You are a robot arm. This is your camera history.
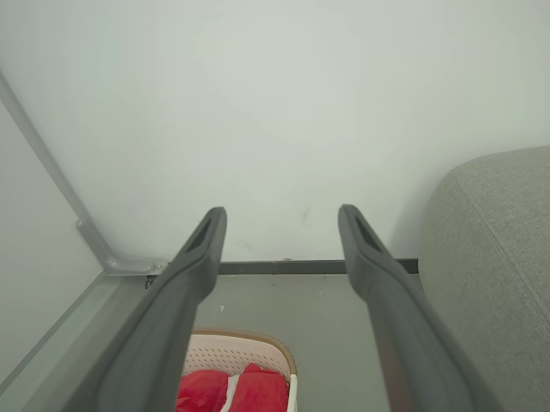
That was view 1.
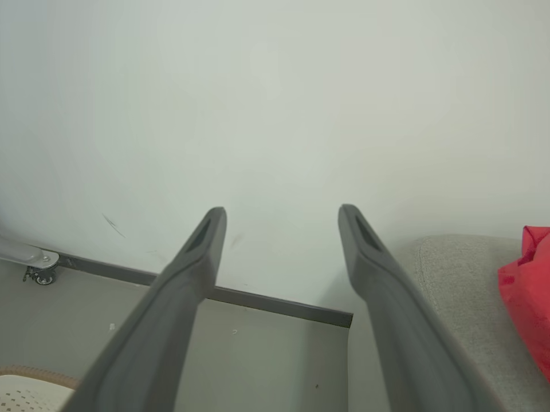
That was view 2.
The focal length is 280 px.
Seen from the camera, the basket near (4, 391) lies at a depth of 36.8 cm.
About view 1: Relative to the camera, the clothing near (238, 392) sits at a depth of 42.4 cm.
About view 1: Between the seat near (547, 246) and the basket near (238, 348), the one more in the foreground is the seat.
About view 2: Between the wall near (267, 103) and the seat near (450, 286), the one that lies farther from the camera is the wall.
